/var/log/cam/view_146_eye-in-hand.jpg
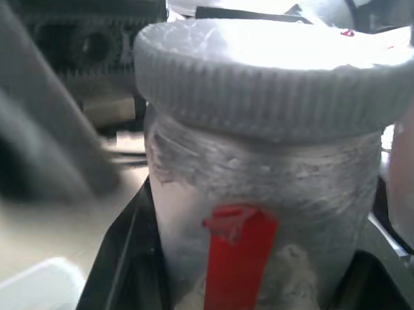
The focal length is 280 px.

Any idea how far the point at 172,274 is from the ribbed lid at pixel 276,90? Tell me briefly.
Approximately 0.046 meters.

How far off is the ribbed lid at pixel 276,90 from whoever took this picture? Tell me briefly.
Approximately 0.048 meters.

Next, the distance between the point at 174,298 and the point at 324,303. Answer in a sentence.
The distance is about 0.035 meters.

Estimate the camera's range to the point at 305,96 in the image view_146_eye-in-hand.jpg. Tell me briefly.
0.048 meters.

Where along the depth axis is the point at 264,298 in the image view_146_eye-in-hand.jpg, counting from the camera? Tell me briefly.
Approximately 0.059 meters.

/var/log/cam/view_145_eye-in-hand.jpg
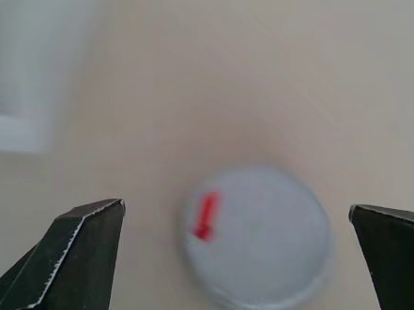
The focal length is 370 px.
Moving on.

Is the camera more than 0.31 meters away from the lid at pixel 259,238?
No.

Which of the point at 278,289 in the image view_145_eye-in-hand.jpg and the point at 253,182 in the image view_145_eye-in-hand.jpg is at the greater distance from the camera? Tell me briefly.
Looks like the point at 253,182 in the image view_145_eye-in-hand.jpg.

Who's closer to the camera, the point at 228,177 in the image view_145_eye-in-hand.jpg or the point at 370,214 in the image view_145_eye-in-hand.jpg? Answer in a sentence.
The nearer one is the point at 370,214 in the image view_145_eye-in-hand.jpg.

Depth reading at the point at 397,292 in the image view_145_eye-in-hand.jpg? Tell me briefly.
0.080 meters from the camera.

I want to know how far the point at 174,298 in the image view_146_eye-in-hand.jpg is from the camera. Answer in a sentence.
I'd say 0.067 meters.

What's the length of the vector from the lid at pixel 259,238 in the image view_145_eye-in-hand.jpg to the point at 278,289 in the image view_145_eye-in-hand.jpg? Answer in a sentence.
I get 0.020 meters.

